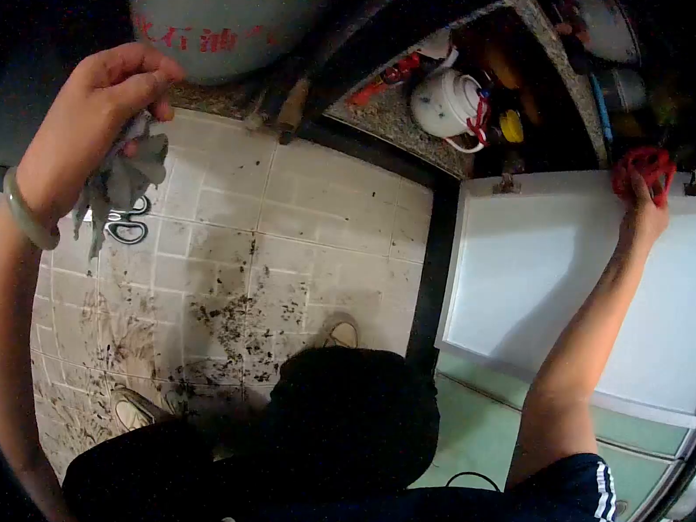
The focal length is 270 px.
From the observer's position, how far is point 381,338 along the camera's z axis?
2.005 feet

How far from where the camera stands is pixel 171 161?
35.8 cm

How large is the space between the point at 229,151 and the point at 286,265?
0.23 m

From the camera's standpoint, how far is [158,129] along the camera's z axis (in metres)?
0.34

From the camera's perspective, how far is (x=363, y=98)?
1.218ft

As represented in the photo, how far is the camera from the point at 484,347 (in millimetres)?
437

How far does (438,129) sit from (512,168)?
163 millimetres

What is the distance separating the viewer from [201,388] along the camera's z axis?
0.42 metres

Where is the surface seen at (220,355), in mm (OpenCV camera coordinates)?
(-239, 173, 438)

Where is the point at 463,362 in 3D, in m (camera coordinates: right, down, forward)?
(0.227, 0.203, 0.474)

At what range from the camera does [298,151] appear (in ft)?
1.58

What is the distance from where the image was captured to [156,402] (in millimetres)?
368

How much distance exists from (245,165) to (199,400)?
0.46 m

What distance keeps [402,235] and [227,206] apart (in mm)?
386

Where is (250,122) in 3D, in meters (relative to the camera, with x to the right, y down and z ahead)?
(-0.174, -0.239, 0.402)

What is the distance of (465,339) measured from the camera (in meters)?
0.47

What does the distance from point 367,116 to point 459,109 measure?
14.8cm
